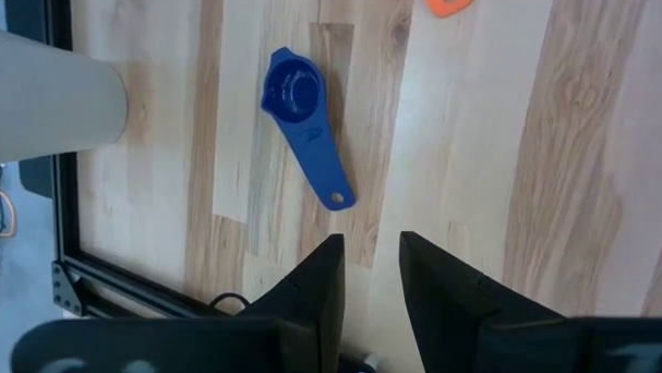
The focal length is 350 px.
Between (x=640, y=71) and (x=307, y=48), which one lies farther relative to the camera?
(x=307, y=48)

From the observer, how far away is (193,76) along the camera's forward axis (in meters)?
0.345

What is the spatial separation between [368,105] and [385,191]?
2.69 inches

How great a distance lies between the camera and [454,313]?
0.218ft

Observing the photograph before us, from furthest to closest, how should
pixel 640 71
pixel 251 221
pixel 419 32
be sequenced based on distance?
pixel 251 221, pixel 419 32, pixel 640 71

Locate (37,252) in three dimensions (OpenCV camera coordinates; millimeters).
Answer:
(-529, 119, 641)

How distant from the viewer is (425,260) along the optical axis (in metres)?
0.084

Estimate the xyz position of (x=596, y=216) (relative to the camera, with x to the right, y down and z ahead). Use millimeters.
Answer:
(168, 19, 219)

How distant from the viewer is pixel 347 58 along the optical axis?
0.902 feet

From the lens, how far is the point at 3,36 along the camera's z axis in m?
0.302

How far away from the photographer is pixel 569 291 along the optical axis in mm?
231

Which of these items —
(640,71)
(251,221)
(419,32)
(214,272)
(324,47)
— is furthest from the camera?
(214,272)

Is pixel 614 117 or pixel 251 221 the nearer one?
pixel 614 117

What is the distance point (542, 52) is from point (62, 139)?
1.363ft

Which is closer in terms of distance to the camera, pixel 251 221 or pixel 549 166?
pixel 549 166

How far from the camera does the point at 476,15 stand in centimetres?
23.2

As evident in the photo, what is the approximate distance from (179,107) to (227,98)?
63mm

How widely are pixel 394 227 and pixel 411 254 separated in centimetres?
19.2

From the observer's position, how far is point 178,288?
15.77 inches

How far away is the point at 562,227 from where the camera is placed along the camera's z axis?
0.228 metres

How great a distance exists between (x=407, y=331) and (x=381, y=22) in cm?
24.2

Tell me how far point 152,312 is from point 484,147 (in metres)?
0.405

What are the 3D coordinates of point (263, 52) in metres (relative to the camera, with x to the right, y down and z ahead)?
(-0.059, -0.116, 0.307)
